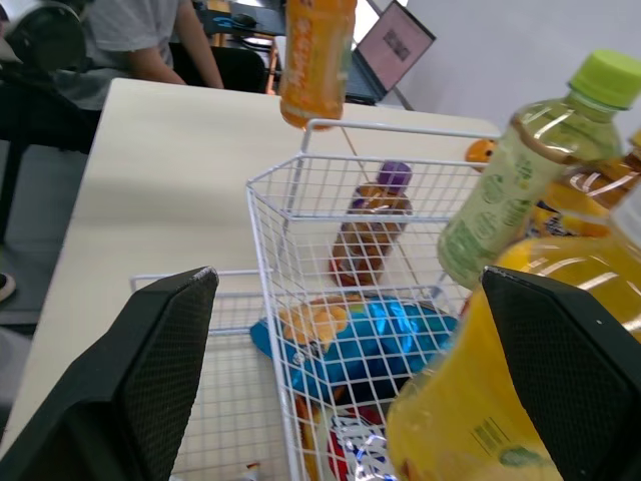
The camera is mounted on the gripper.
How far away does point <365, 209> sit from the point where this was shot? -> That's 36.8 cm.
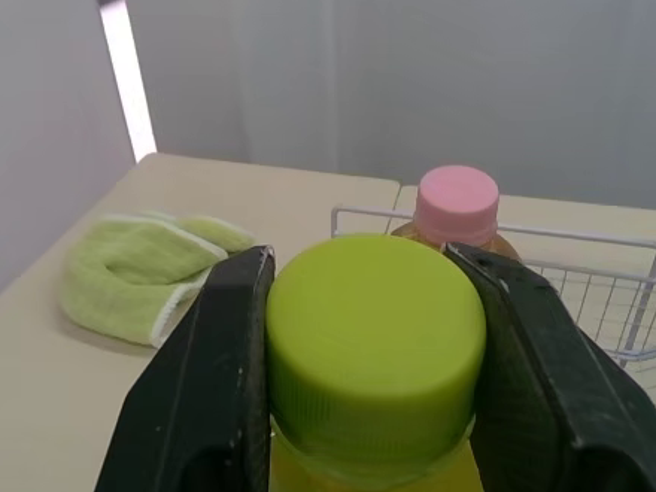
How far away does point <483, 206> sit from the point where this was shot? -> That's 20.6 cm.
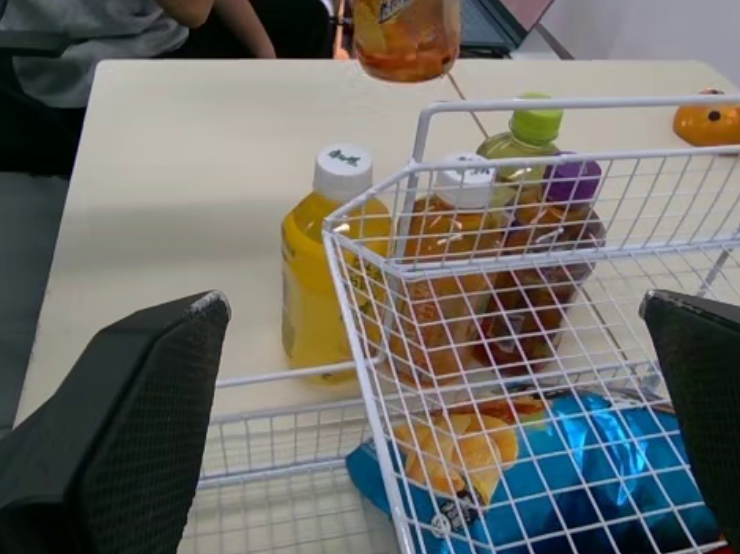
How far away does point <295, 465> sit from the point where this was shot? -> That's 34.4 cm.
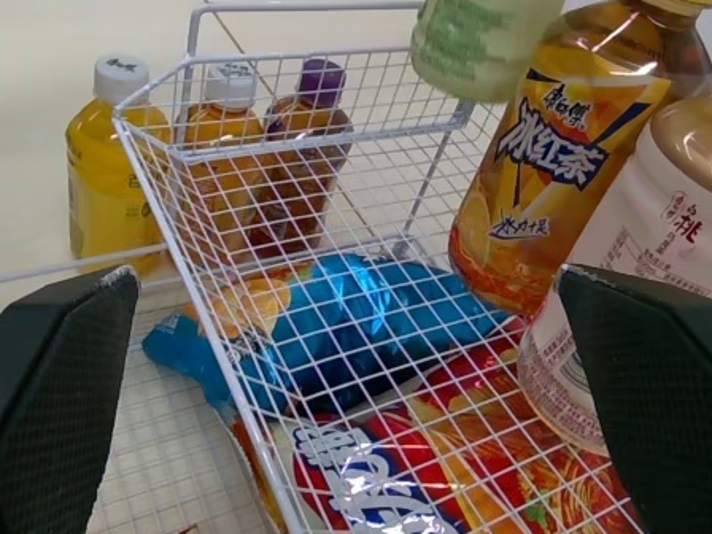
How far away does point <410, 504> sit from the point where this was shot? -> That's 26.7 cm.
